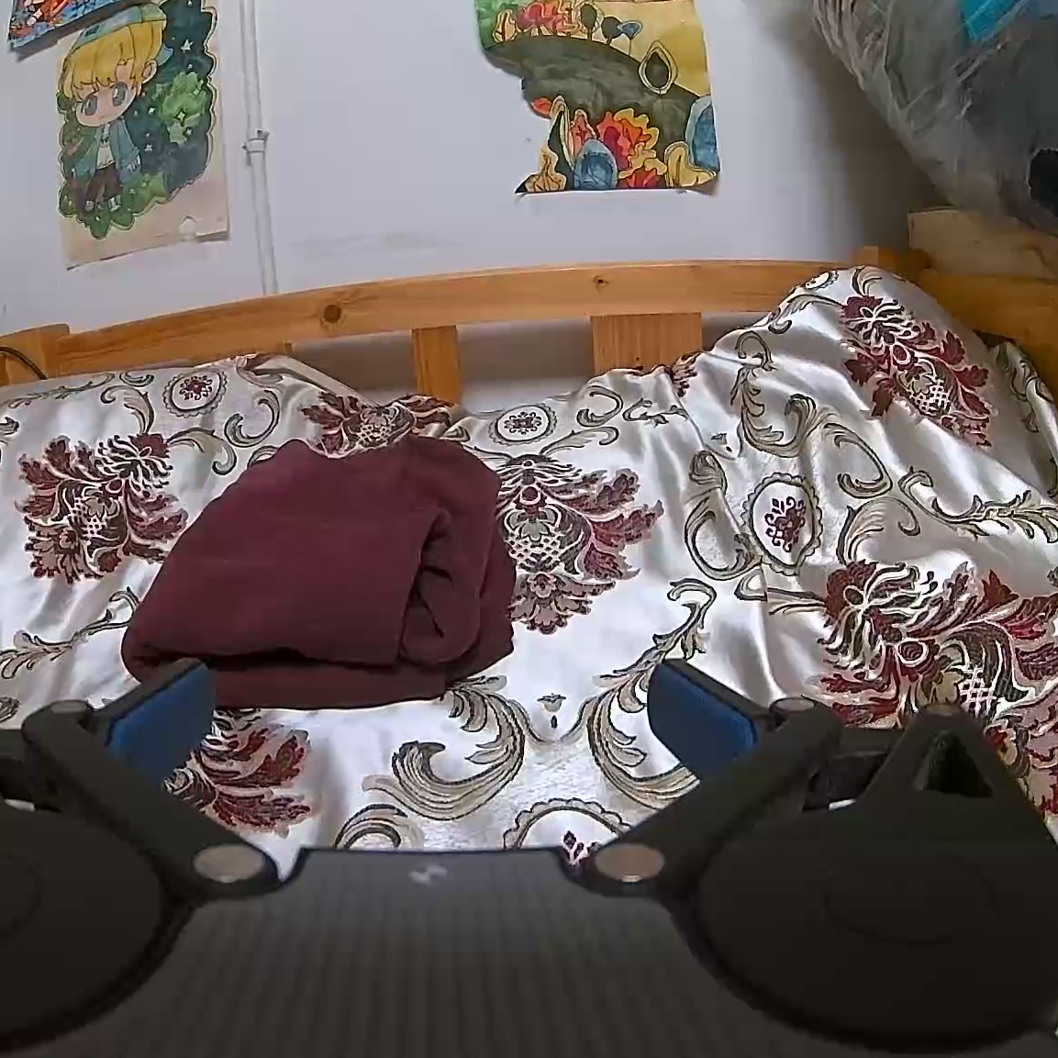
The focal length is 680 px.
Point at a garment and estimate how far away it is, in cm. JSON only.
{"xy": [359, 579], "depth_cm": 36.3}
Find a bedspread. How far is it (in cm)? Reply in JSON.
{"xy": [848, 505], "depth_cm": 37.5}
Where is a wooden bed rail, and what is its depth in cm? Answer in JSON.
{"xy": [644, 310], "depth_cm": 66.1}
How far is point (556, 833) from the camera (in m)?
0.245
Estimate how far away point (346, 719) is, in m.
0.333
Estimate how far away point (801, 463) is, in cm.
42.7
